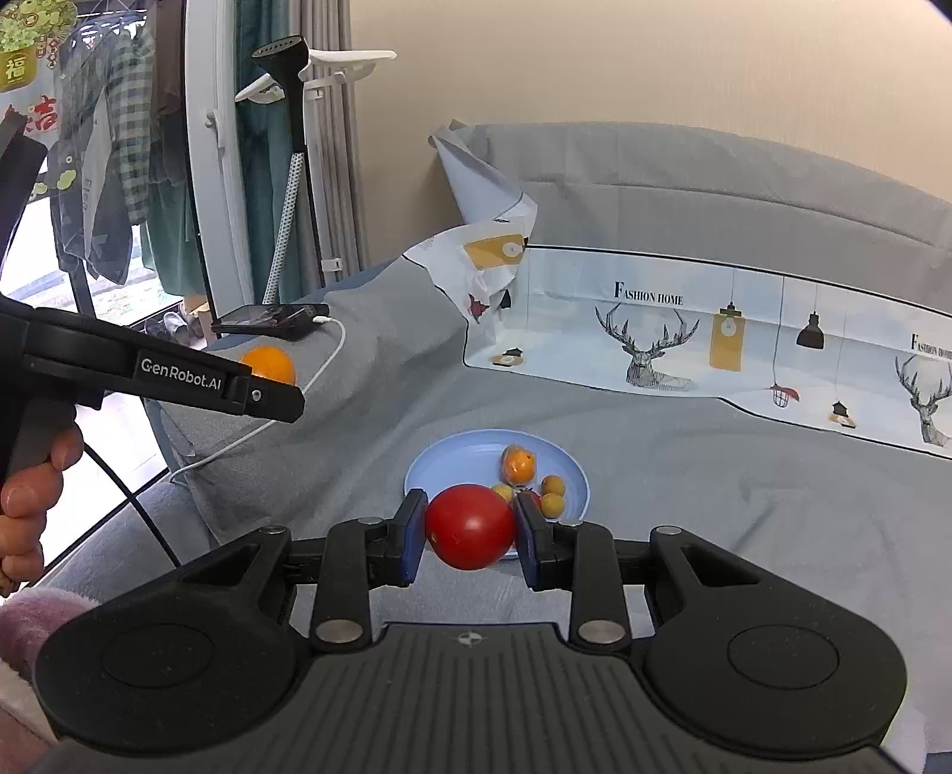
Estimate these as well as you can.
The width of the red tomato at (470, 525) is 2.6 centimetres.
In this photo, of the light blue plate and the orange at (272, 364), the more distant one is the light blue plate.
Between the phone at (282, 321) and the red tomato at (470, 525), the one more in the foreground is the red tomato.
